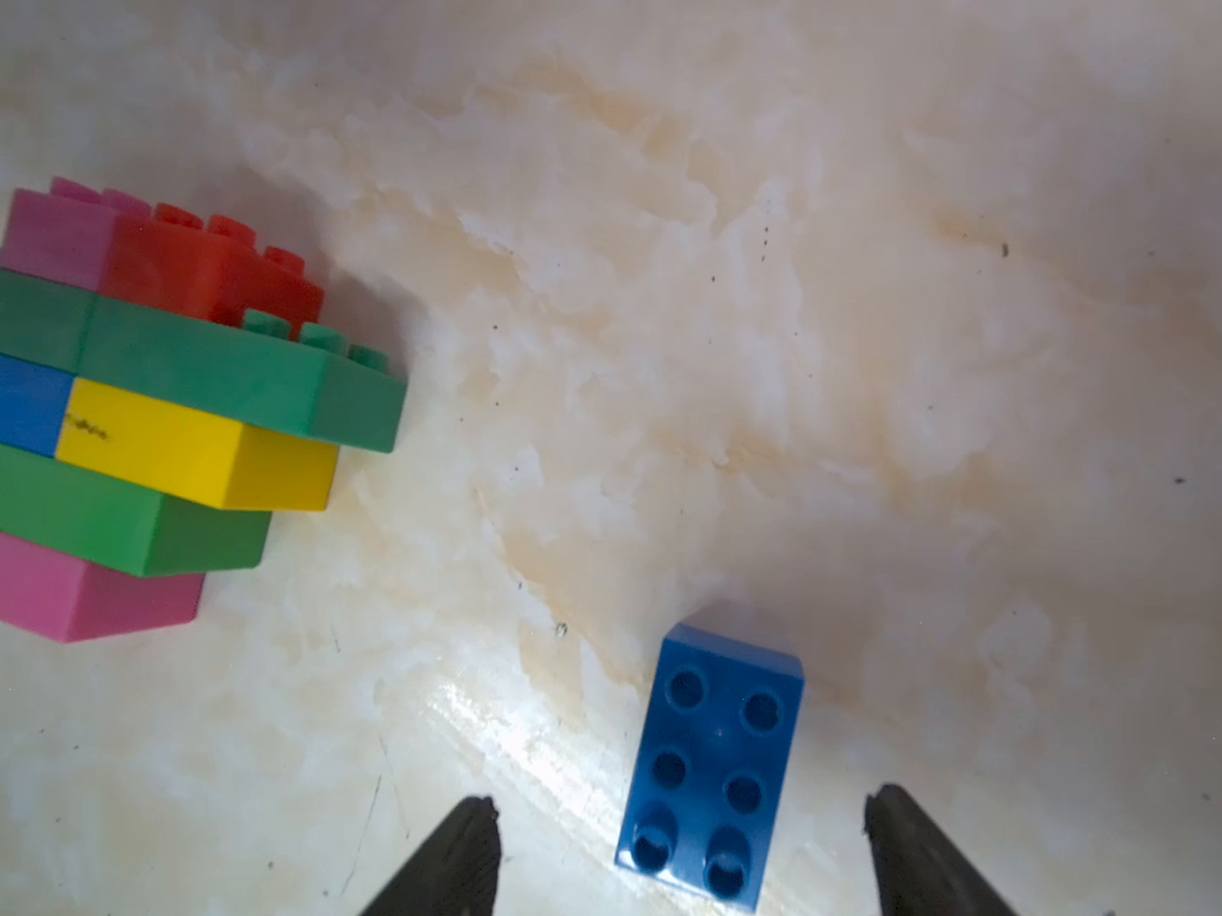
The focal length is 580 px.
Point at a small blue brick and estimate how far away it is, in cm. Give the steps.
Position in the image: (722, 712)
Edges: (639, 749), (782, 781)
Apparent size = sqrt((782 - 639)**2 + (781 - 749)**2) = 147 px
True size ~ 3.1 cm
Distance = focal length * true size / apparent size = 580 * 3.1 / 147 = 12.2 cm
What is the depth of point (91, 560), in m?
0.14
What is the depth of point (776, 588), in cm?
14.4
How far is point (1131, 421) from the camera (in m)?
0.14
